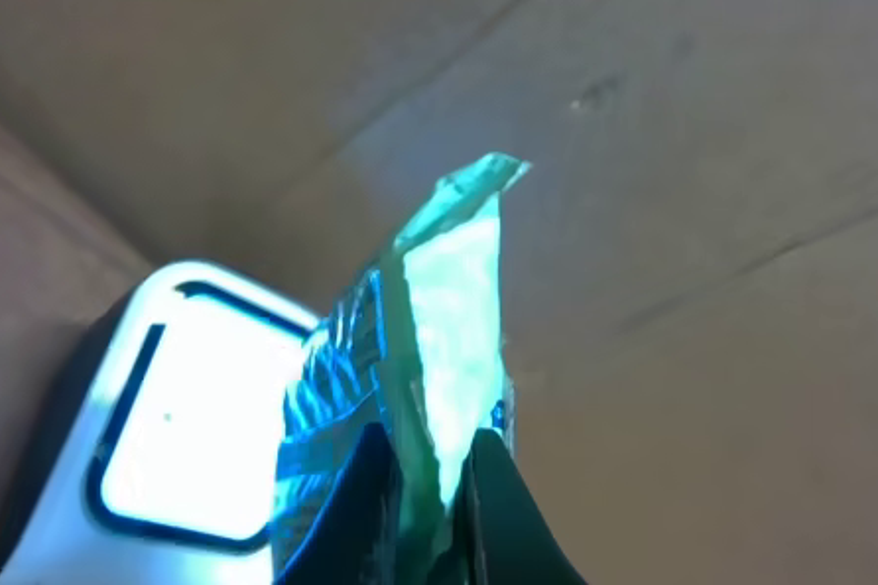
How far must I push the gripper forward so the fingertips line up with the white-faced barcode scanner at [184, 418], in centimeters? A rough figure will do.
9 centimeters
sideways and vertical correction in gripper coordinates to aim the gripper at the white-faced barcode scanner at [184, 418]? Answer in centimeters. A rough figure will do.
Left by 9 centimeters, then down by 8 centimeters
